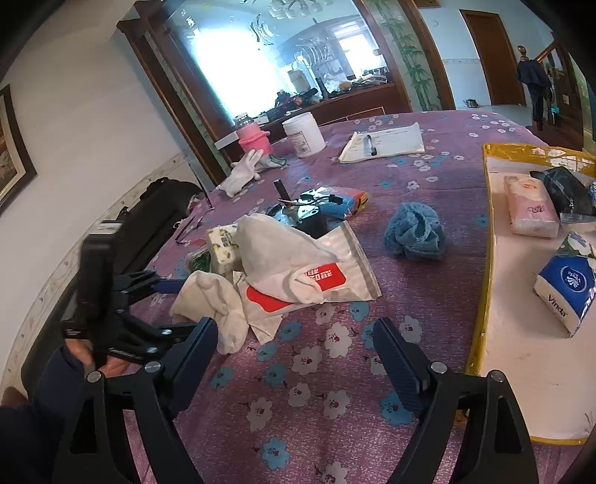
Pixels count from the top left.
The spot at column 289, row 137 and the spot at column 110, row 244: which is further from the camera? the spot at column 289, row 137
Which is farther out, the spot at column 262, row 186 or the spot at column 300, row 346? the spot at column 262, row 186
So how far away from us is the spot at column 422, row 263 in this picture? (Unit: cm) 17.5 centimeters
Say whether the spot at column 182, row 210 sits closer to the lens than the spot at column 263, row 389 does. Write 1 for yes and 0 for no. 0
